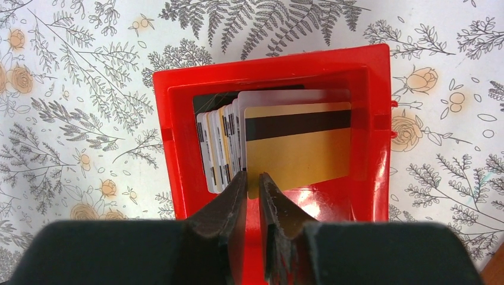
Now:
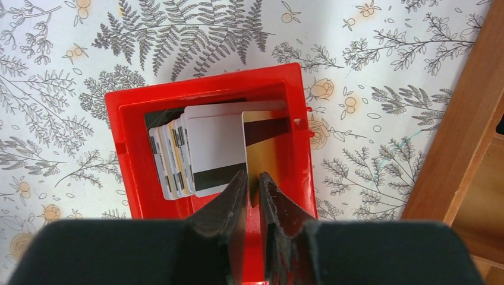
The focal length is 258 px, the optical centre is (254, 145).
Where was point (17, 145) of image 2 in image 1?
[81, 117]
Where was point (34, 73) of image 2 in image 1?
[100, 44]
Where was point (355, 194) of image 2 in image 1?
[445, 209]
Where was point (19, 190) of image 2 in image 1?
[81, 162]
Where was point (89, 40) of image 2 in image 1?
[156, 10]
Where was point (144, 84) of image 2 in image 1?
[210, 61]
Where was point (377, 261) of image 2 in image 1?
on the gripper
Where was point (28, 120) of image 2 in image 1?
[91, 93]
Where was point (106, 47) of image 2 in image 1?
[173, 19]
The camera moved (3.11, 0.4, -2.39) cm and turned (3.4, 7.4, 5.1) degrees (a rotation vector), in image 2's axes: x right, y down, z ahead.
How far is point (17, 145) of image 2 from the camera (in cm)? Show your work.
In image 1: (81, 117)
Lens distortion: small
With the camera's turn undone = (81, 117) rotated by (-3.4, -7.4, -5.1) degrees = (27, 149)
Disparity in x = 27 - 17 = 10 px
Pixels from centre = 27 - 254 = -227 px
Depth = (focal length * move right - pixels from centre * move ahead) / disparity = (258 * 3.11 - (-227) * (-2.39)) / 10 = (802.38 - 542.53) / 10 = 259.85 / 10 = 26.0 cm
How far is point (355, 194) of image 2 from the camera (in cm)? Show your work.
In image 1: (445, 209)
Lens distortion: small
With the camera's turn undone = (445, 209) rotated by (-3.4, -7.4, -5.1) degrees = (405, 205)
Disparity in x = 405 - 355 = 50 px
Pixels from centre = 405 - 254 = 151 px
Depth = (focal length * move right - pixels from centre * move ahead) / disparity = (258 * 3.11 - 151 * (-2.39)) / 50 = (802.38 - (-360.89)) / 50 = 1163.27 / 50 = 23.3 cm
